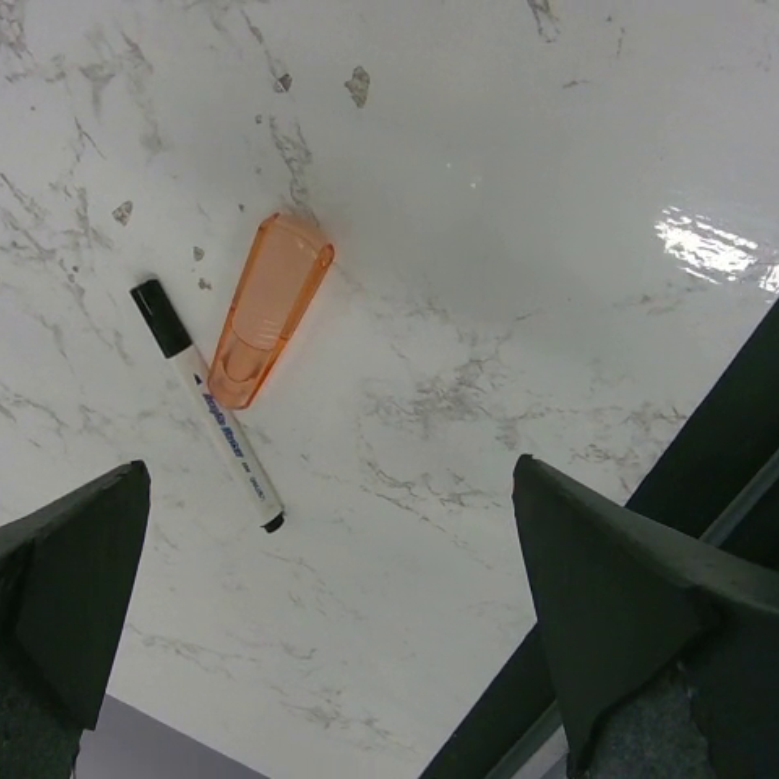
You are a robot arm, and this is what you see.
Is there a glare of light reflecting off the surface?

Yes, a bright reflection is visible on the right side.

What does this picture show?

A marker pen and a translucent orange plastic object lie on a white marbled surface, with two dark gripper fingers at the edges.

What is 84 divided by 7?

12

How much further along its pointing direction must the tool tip go to reach the level of the point at (266, 309)? Tell me briefly.

8.7 cm or so.

Measure the sideways offset of the point at (266, 309) from the jaws. Tell me briefly.

Probably 2.3 cm to the left.

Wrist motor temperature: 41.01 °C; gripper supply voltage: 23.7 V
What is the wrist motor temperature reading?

41.01 °C

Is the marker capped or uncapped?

Capped

